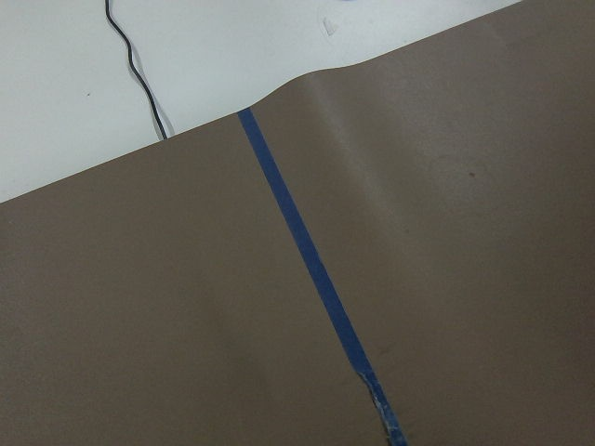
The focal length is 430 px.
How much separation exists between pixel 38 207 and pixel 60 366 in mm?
113

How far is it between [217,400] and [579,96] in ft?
1.049

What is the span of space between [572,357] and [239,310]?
19.5 cm

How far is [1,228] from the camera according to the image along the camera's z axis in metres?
0.299

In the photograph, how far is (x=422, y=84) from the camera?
0.319m

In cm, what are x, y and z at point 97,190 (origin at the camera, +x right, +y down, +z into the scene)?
(-14.2, -2.4, 30.5)

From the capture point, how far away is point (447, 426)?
23.6 cm

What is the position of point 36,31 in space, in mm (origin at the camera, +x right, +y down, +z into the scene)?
(-306, -228, 503)

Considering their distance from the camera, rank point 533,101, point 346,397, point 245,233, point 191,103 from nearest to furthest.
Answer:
point 346,397 < point 245,233 < point 533,101 < point 191,103

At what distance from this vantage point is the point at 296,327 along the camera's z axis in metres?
0.261

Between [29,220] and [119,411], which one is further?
[29,220]

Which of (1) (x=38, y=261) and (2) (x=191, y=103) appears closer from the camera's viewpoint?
(1) (x=38, y=261)

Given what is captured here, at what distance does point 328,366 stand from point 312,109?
179 millimetres

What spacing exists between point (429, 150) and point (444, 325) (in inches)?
4.71

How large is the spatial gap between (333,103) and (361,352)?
0.176m

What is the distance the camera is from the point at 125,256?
286mm

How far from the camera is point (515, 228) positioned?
0.901ft

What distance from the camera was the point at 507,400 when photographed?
0.782 feet

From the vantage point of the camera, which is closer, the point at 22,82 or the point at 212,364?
the point at 212,364

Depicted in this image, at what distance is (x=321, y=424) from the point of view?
24.1 cm

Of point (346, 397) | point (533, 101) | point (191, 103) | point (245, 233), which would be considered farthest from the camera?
point (191, 103)

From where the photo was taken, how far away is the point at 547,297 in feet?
0.845

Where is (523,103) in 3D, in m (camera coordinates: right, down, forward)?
(0.161, -0.087, 0.308)
